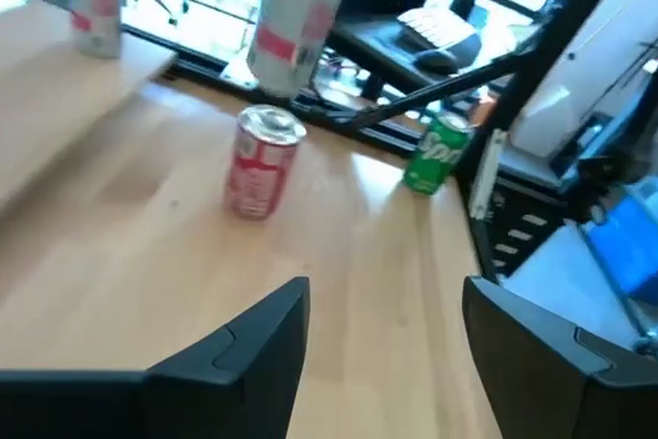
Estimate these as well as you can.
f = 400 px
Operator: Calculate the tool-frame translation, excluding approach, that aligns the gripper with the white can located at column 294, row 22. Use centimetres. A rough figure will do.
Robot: The gripper should go 5 centimetres left and 10 centimetres up.
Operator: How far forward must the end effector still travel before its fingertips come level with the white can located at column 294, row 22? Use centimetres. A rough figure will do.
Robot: Approx. 24 centimetres.
